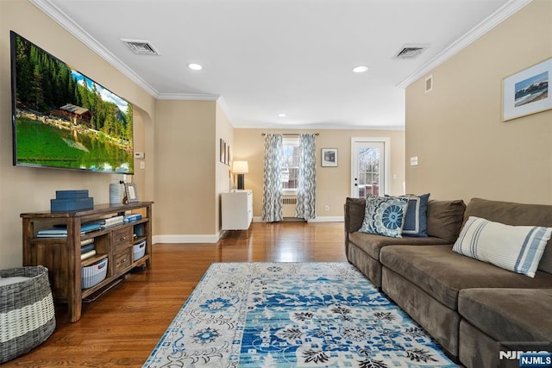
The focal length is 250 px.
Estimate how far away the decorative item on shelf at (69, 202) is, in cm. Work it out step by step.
Endpoints: (50, 202), (93, 200)
Real span ≈ 33.2 cm
Span in the image = √((93 - 50)² + (202 - 200)²) = 43 px
Depth = focal length · real span / span in the image = 250 · 33.2 / 43 = 193.0 cm
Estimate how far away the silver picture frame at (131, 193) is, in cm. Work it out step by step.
Endpoints: (128, 182), (128, 203)
Real span ≈ 24.1 cm
Span in the image = 203 - 182 = 21 px
Depth = focal length · real span / span in the image = 250 · 24.1 / 21 = 286.9 cm
